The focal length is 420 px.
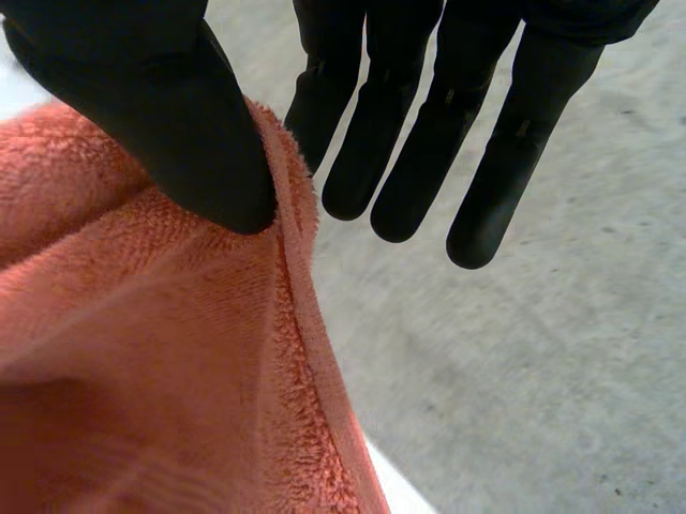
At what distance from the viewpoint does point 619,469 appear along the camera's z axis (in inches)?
21.32

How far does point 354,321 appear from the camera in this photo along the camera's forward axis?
2.102 ft

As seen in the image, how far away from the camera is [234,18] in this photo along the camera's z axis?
27.19 inches

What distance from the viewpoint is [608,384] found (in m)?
0.540

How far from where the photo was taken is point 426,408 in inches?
24.17

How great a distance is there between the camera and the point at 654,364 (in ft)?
1.719

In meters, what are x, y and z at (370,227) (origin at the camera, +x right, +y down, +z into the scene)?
(0.046, -0.038, 0.625)

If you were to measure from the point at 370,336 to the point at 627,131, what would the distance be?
1.423 ft

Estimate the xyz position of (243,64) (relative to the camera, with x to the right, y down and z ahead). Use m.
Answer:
(-0.157, -0.310, 0.690)

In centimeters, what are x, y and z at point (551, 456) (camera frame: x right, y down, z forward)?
(28.7, 27.5, 56.5)

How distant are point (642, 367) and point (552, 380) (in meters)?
0.106

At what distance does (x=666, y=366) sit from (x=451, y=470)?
312mm

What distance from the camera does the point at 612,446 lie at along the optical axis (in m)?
0.541

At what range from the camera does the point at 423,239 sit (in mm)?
603

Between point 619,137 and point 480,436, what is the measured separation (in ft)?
1.434

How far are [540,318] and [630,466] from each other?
8.51 inches

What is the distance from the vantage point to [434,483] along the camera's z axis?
0.616m

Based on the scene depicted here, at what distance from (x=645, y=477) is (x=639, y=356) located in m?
0.156
